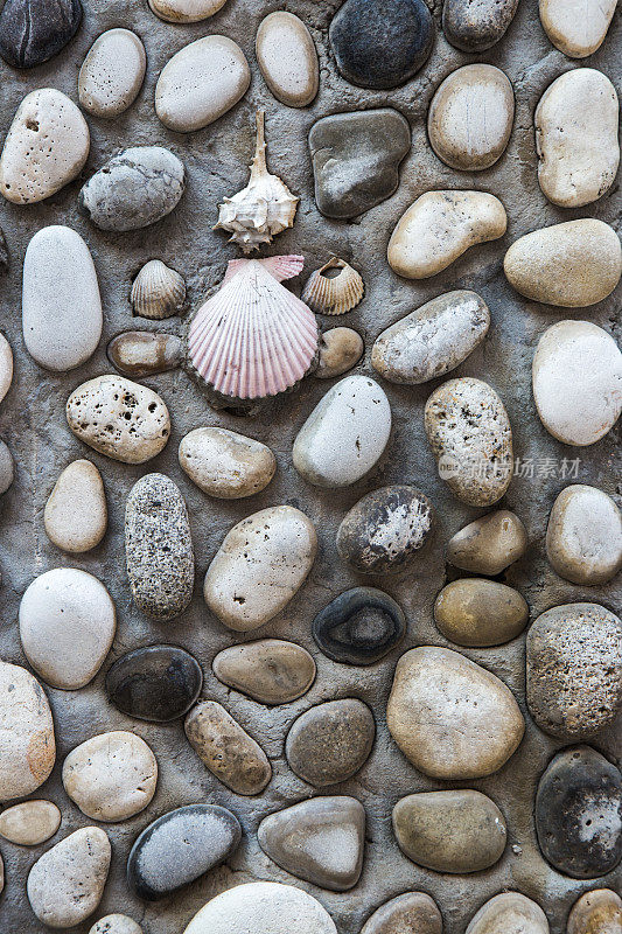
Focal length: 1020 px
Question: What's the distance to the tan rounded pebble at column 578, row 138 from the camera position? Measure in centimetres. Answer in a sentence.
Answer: By my estimate, the tan rounded pebble at column 578, row 138 is 47.2 centimeters from the camera.

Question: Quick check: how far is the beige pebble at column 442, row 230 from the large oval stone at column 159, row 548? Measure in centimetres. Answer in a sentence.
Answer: Measured in 3D, the distance from the beige pebble at column 442, row 230 to the large oval stone at column 159, row 548 is 19.8 centimeters.

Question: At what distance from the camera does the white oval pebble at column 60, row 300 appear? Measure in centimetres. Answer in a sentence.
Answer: The image puts the white oval pebble at column 60, row 300 at a depth of 48.0 centimeters.

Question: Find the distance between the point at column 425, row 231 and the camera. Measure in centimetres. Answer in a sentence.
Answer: The distance from the camera to the point at column 425, row 231 is 47.5 centimeters.

